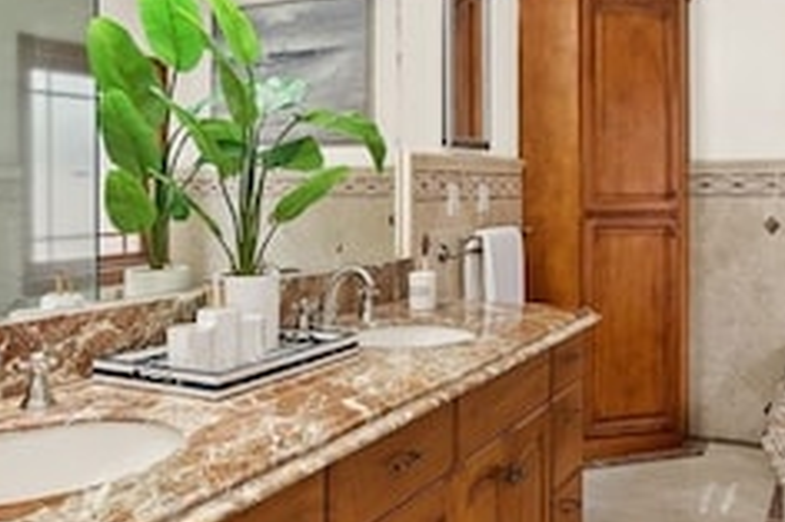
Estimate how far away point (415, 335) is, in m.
2.072
